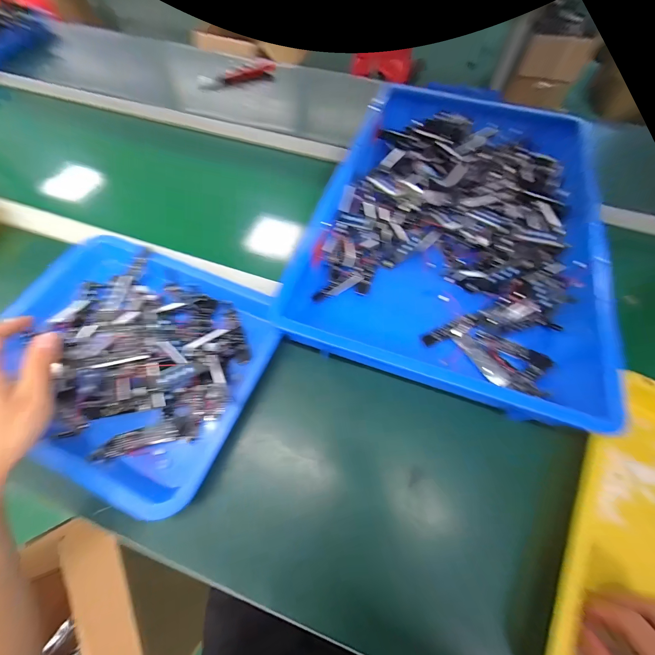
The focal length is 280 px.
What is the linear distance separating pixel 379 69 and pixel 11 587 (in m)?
2.30

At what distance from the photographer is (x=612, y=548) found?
0.27 meters

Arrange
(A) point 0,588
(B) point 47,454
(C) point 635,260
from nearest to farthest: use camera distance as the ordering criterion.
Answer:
(A) point 0,588 → (B) point 47,454 → (C) point 635,260

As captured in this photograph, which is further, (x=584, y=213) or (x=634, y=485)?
(x=584, y=213)

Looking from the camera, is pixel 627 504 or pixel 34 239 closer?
pixel 627 504

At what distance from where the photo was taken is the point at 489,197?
42.2cm

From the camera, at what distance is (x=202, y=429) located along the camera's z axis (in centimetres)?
31.4

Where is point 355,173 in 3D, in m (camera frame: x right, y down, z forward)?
(0.044, -0.239, 0.431)

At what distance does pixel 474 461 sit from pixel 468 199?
15.27 inches

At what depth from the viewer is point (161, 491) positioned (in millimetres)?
281

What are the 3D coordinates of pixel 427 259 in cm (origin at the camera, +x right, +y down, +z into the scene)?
(15.1, -10.2, 41.8)

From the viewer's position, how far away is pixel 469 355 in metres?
0.35

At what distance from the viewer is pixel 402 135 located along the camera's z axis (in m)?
0.52

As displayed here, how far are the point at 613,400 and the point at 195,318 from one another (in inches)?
18.12

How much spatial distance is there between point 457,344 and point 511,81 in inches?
99.95

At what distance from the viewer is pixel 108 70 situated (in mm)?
822

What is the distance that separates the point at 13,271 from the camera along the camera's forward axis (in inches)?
18.78

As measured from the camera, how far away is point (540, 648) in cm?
23.5

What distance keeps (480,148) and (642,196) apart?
44.9cm

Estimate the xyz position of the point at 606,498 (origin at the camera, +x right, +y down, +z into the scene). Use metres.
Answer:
(0.295, 0.181, 0.294)

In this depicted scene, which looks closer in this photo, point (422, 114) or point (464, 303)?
point (464, 303)

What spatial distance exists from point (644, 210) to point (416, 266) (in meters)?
0.56

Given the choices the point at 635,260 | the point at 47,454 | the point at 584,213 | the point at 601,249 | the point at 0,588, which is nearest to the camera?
the point at 0,588
